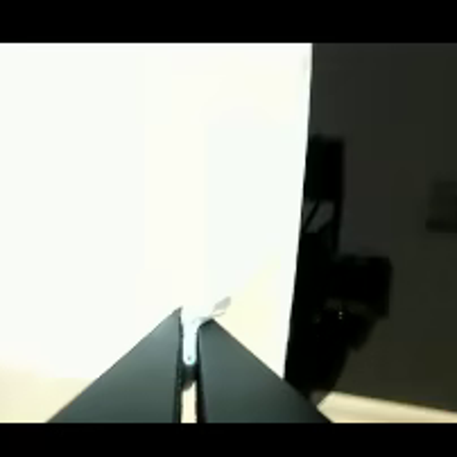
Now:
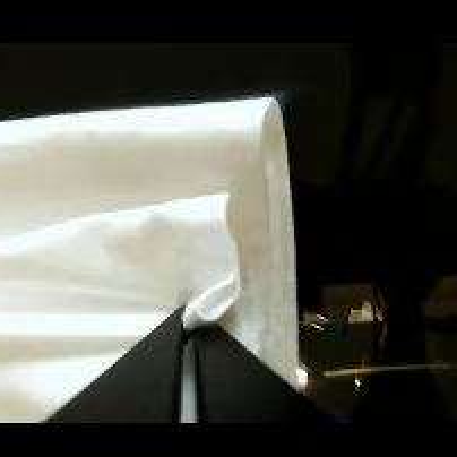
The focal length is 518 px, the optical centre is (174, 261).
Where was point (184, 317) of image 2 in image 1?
moved
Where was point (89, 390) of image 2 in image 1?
on the gripper
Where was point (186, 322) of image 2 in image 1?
moved
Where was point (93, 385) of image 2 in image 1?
on the gripper
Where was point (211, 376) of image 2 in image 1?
on the gripper
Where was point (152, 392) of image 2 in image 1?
on the gripper
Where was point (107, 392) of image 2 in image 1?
on the gripper
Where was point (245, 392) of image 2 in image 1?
on the gripper
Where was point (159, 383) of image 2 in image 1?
on the gripper
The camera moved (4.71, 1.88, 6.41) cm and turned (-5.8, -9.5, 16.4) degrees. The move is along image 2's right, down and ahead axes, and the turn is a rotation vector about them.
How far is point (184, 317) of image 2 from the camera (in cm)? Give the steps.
Same point in image 1: it moved, so can't triangulate
Estimated depth ≈ 15.5 cm
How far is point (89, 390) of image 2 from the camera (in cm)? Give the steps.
Same point in image 1: it moves with the camera, so can't triangulate
Estimated depth ≈ 11.0 cm
